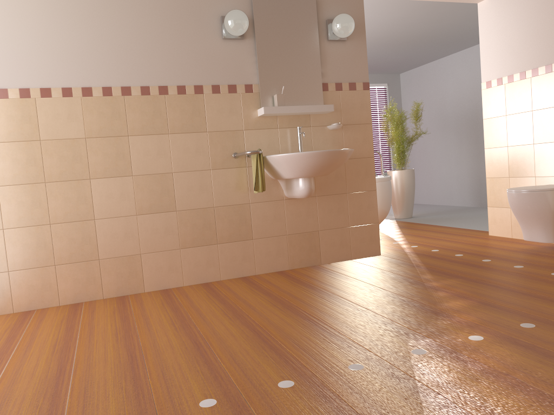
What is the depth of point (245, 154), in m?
3.302
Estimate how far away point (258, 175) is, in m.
3.304
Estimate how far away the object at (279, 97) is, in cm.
348.0
